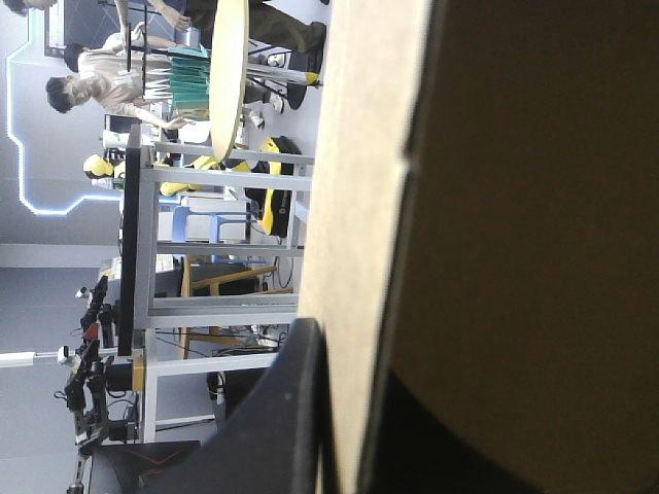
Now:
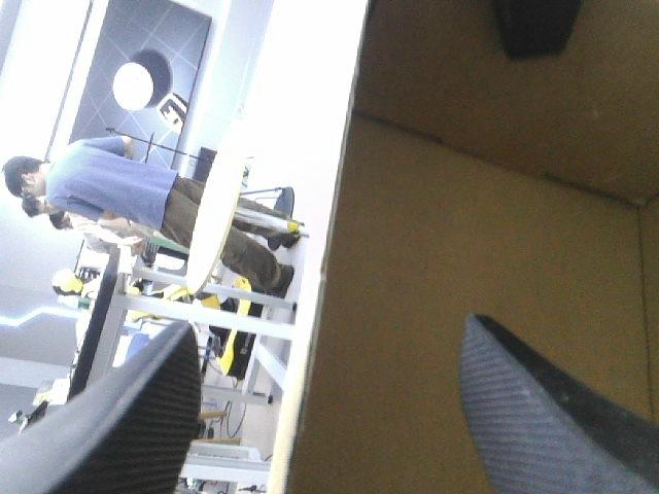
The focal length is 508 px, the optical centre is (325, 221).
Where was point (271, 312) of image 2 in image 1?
[302, 169]
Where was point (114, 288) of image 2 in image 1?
[140, 162]
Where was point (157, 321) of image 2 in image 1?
[195, 194]
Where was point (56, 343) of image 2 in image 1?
[105, 226]
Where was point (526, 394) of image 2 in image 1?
on the gripper
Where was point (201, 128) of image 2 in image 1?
out of view
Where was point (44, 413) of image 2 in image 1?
[107, 287]
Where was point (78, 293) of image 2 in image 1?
[111, 176]
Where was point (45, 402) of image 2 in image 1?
[105, 278]
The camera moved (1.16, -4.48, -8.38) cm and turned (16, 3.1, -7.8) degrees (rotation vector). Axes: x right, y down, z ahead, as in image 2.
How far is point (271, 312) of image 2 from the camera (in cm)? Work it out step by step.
In image 1: (302, 169)
Lens distortion: small
Without the rotation = (302, 169) rotated by (-16, -3.1, 7.8) degrees = (272, 307)
Parallax in y = 307 − 312 = -5 px, too small to triangulate
Estimated depth ≈ 339.5 cm
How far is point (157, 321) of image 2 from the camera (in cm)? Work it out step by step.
In image 1: (195, 194)
Lens distortion: small
Without the rotation = (195, 194) rotated by (-16, -3.1, 7.8) degrees = (157, 318)
Parallax in y = 318 − 321 = -3 px, too small to triangulate
Estimated depth ≈ 492.4 cm
